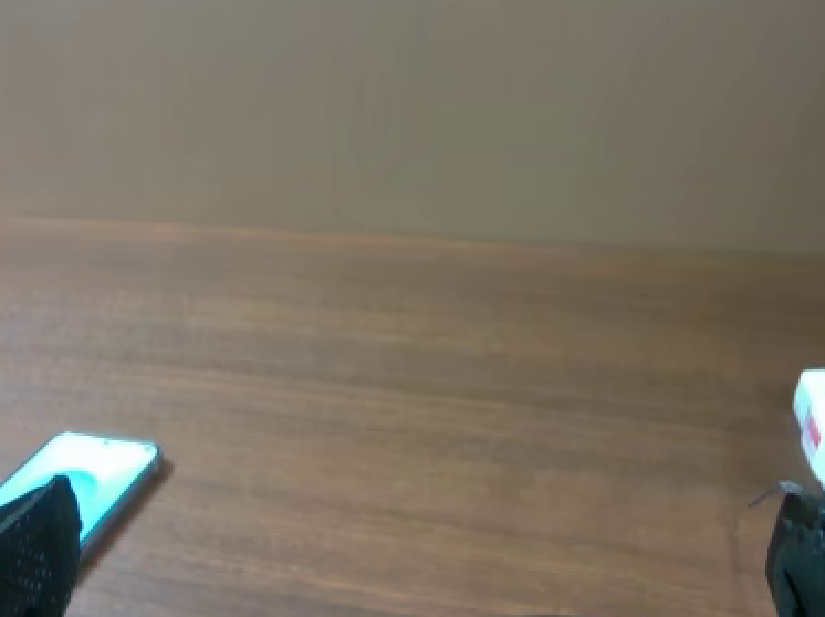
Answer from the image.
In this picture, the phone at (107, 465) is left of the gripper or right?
Going by the photo, left.
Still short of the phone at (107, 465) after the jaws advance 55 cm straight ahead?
no
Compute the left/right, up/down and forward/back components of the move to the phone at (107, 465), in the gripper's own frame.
Move the gripper 16.8 cm to the left, 18.1 cm down and 22.2 cm forward.
